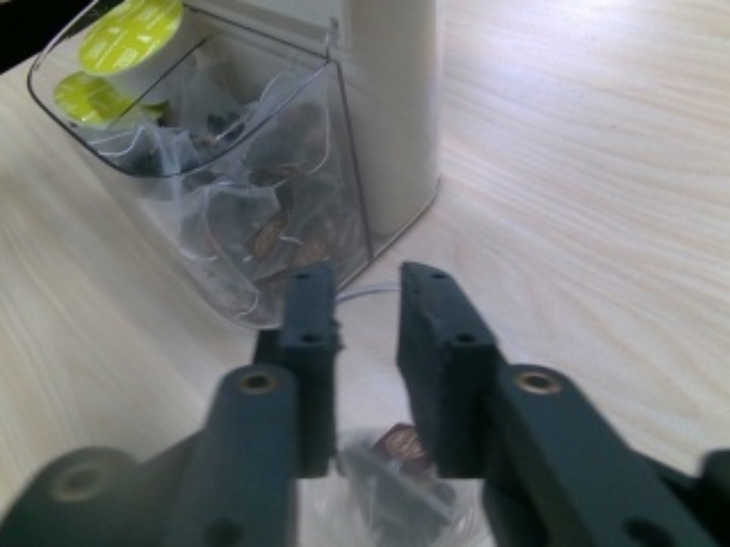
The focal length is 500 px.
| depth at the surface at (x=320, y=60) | 171 mm |
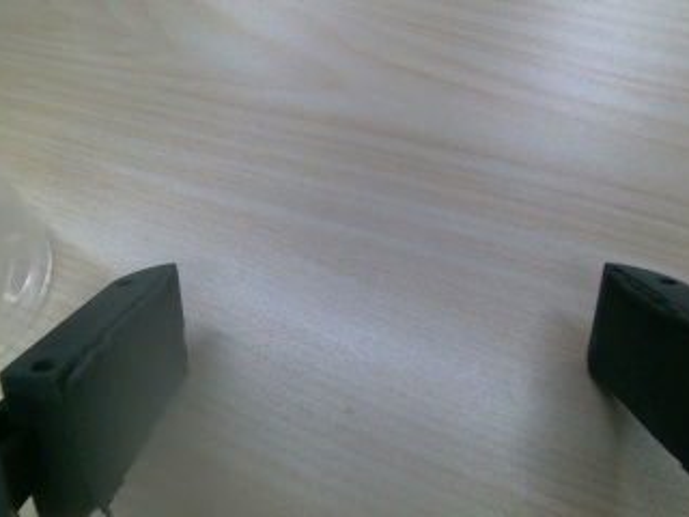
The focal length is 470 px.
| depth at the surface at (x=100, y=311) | 69 mm |
